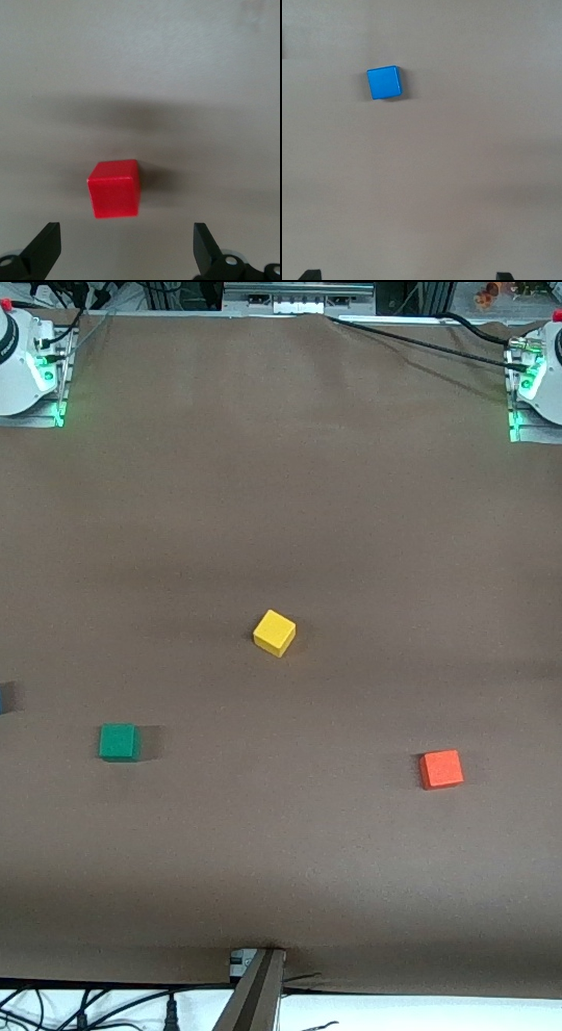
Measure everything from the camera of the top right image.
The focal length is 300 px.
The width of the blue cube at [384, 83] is 2 inches.
